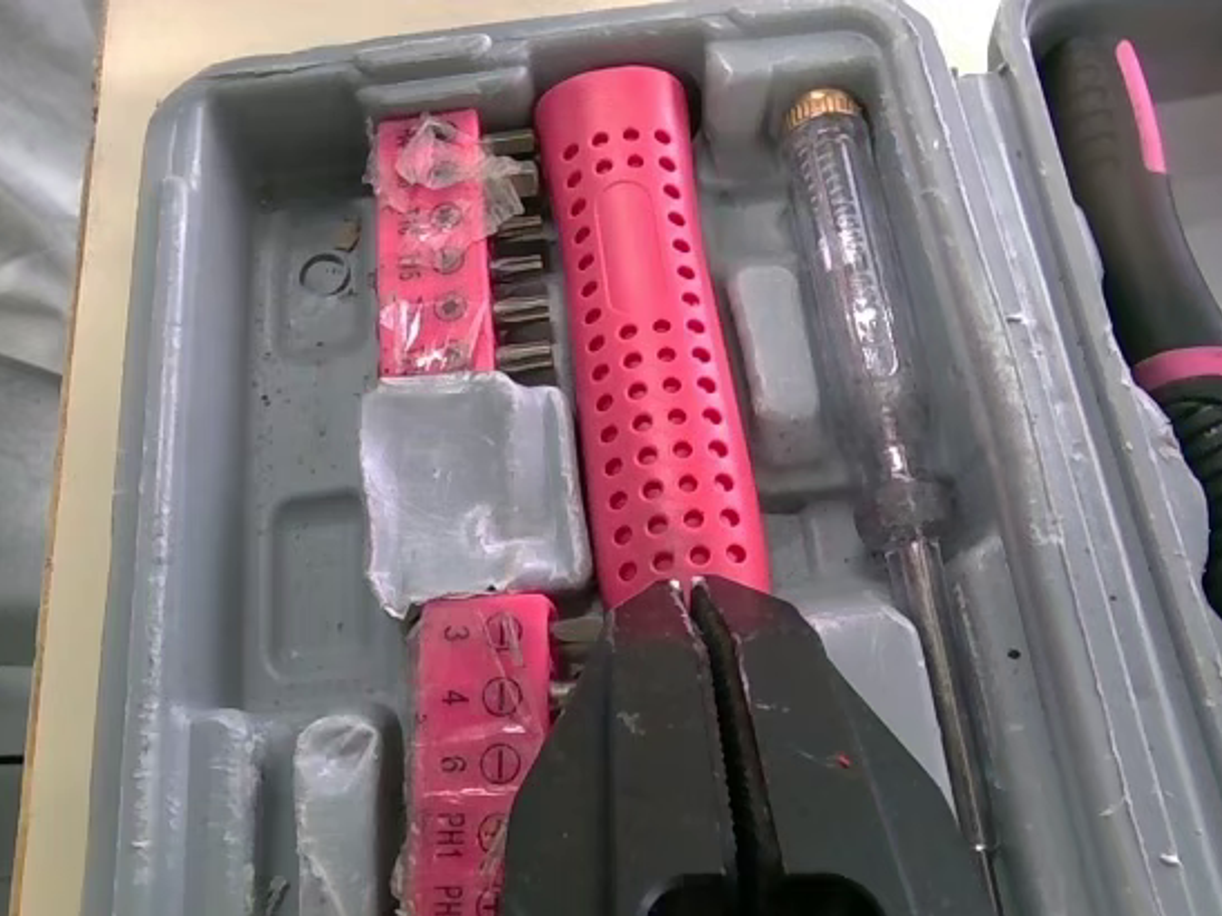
Query: Say the depth of the pink perforated handle near (657, 392). No need to be exact. Spell it out.
Result: eleven centimetres
Query: the pink perforated handle near (657, 392), width
No need to be exact. Spell it out.
Result: two centimetres
